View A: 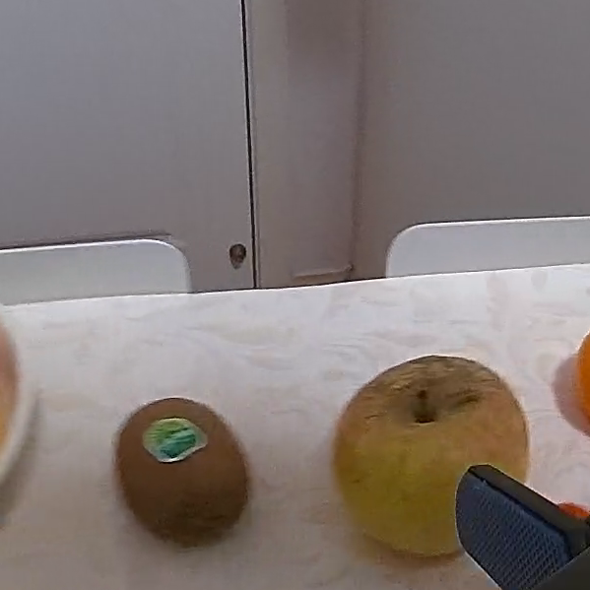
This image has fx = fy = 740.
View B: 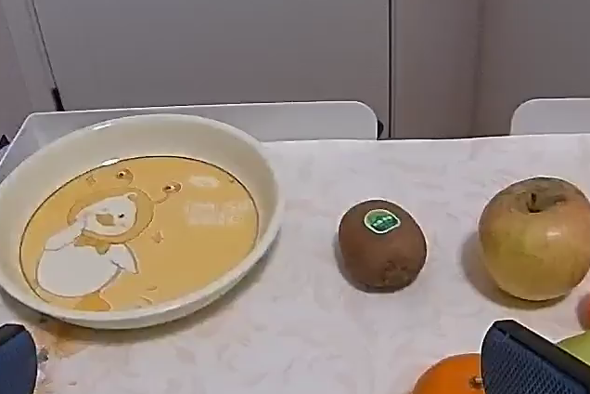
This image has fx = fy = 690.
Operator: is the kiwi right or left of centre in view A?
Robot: left
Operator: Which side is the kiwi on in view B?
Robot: right
